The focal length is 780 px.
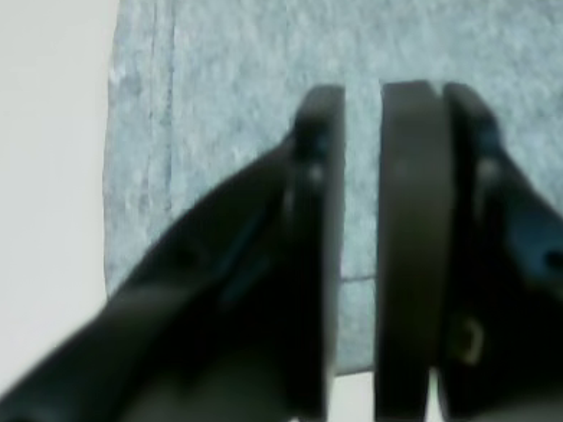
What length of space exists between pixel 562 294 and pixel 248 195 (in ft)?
0.131

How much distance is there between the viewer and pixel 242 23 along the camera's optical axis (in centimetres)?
24.1

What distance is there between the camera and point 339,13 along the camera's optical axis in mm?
237

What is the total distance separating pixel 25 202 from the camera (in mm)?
222

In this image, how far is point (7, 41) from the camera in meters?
0.252

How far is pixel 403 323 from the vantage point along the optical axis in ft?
0.316

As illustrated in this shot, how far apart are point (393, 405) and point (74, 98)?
16.5cm

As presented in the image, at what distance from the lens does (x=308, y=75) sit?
22.7 cm

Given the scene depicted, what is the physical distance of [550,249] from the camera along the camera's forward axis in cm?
8.3

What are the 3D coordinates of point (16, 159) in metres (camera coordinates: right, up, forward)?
(-0.072, 0.015, 0.229)

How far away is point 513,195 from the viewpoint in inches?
3.62

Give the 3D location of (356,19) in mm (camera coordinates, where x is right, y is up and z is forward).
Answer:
(23, 58, 235)

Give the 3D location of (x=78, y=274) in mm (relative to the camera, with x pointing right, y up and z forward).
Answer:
(-50, -16, 208)

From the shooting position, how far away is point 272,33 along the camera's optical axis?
23.7cm
